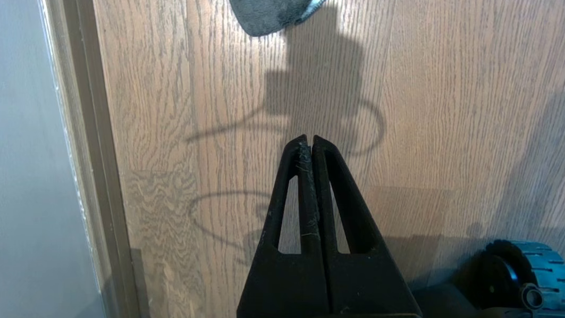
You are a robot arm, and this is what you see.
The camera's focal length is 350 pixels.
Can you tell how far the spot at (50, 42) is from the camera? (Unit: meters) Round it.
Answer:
0.37 m
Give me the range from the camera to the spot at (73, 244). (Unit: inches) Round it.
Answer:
18 in
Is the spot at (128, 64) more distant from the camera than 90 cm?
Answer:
no
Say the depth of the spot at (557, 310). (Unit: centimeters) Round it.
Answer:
40 cm
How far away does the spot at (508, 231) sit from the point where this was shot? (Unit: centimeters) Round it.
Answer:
54 cm
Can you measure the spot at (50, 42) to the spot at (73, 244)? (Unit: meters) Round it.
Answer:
0.25 m
